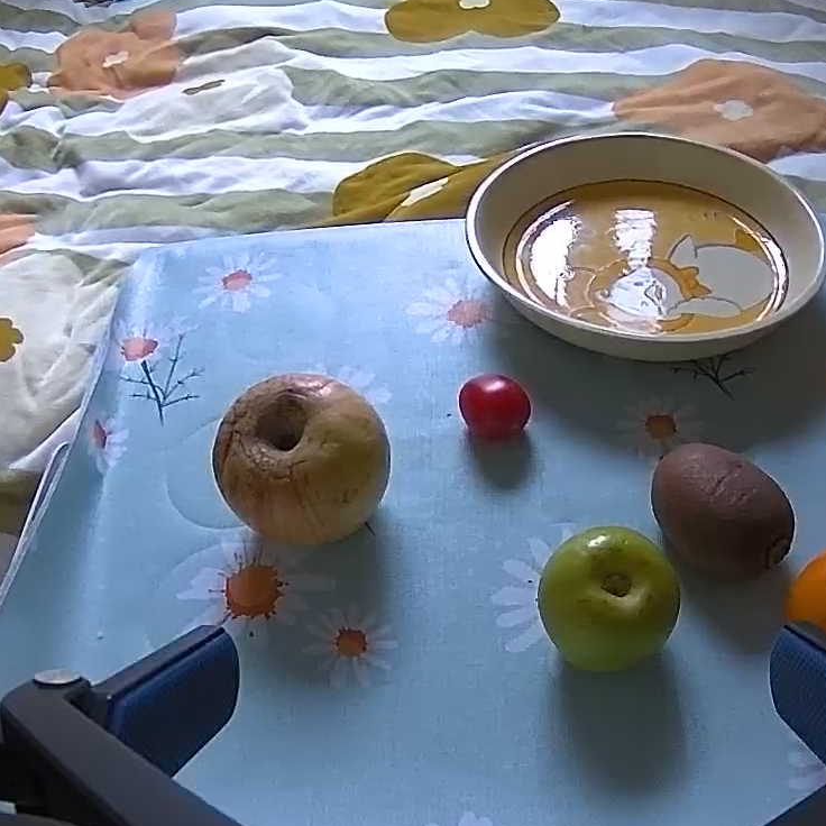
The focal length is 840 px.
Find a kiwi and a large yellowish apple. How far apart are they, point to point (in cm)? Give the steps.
Kiwi: pixel (723, 510), depth ≈ 31.6 cm
Large yellowish apple: pixel (302, 474), depth ≈ 31.0 cm
Gap in the image plane ≈ 16.1 cm
Depth gap = 31.6 - 31.0 = 0.6 cm
Straight-line distance = √(gap in the image plane² + depth gap²) = √(16.1² + 0.6²) = 16.1 cm
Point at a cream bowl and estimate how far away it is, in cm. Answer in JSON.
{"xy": [807, 232], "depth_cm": 43.8}
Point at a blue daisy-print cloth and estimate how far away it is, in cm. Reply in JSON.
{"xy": [319, 653], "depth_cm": 31.8}
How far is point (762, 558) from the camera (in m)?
0.314
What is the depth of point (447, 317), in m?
0.444
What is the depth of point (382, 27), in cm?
111.6
